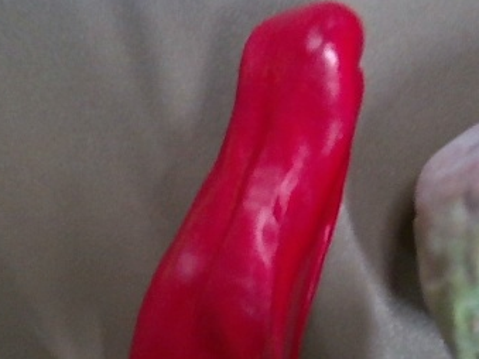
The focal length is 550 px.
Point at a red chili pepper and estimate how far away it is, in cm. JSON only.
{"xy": [238, 296], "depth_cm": 11.3}
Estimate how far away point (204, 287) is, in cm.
11.4
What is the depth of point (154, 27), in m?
0.129
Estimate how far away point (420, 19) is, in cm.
13.0
